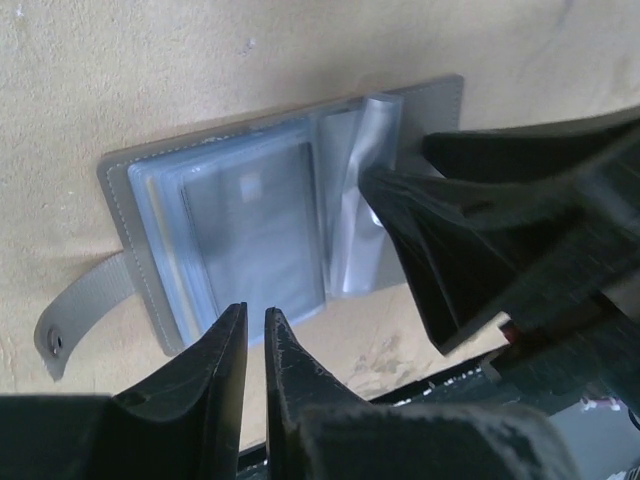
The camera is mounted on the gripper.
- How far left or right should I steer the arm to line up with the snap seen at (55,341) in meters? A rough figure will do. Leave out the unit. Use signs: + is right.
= -0.08
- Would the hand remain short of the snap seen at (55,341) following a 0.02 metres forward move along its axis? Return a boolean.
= false
